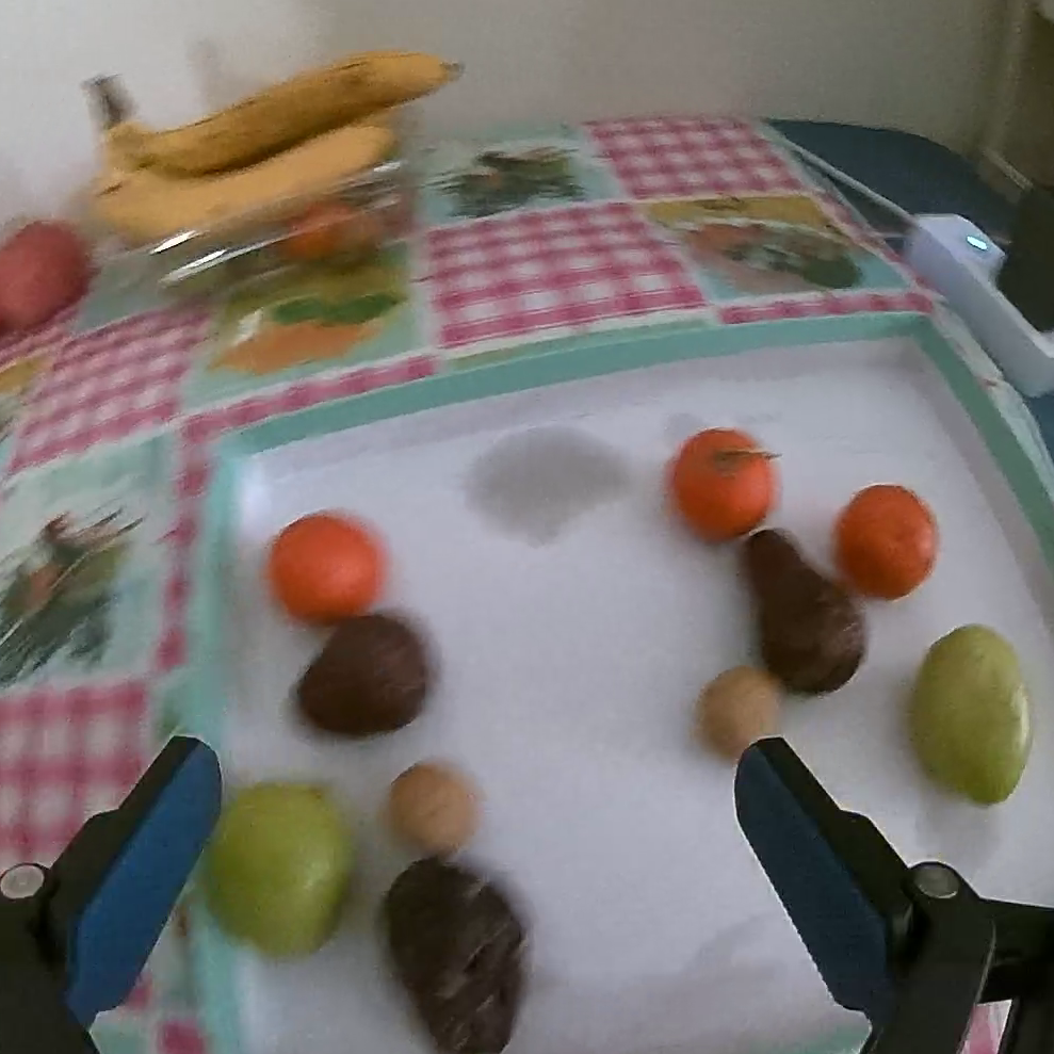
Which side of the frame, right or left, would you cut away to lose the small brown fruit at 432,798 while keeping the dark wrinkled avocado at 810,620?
Left
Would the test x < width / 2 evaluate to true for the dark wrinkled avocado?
No
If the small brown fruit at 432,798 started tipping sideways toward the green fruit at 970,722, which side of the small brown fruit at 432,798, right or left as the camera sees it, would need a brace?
Right
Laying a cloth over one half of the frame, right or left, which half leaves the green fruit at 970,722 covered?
Right
